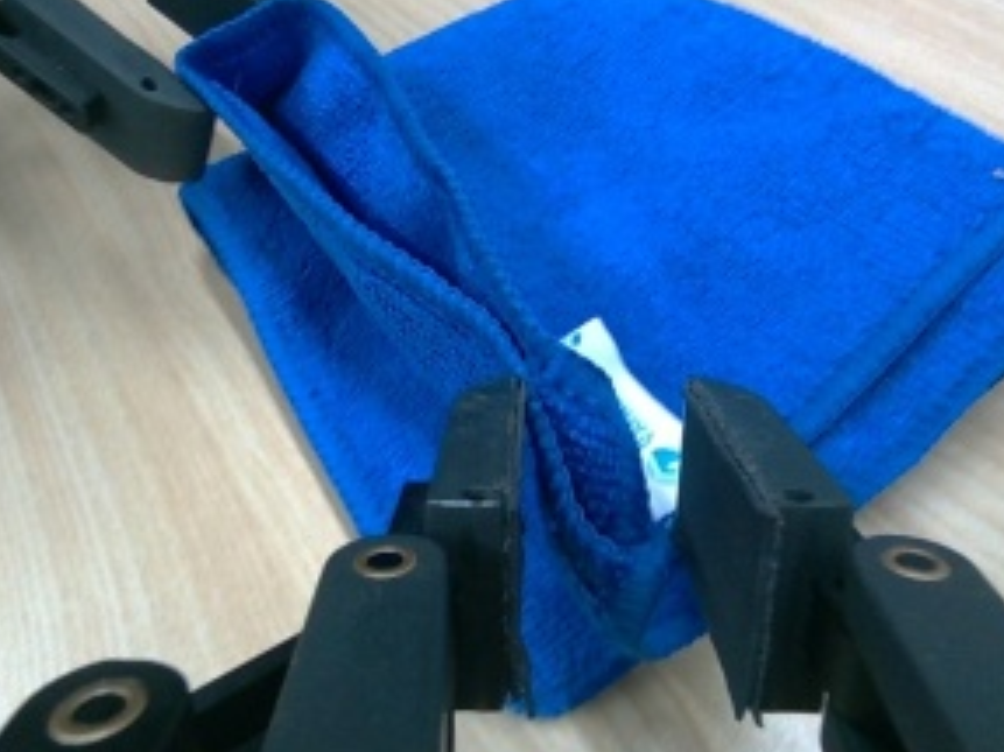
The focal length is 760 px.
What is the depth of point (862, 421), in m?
0.130
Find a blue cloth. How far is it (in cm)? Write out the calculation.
Location: (613, 155)
Opposite edges: (319, 454), (802, 39)
Apparent span = sqrt((802 - 319)**2 + (454 - 39)**2) = 637 px
Actual span ~ 14.1 cm
Distance = focal length * actual span / apparent span = 760 * 14.1 / 637 = 16.8 cm
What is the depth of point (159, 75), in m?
0.140
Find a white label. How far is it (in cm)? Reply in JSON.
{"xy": [655, 424], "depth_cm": 12.4}
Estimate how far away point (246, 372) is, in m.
0.171
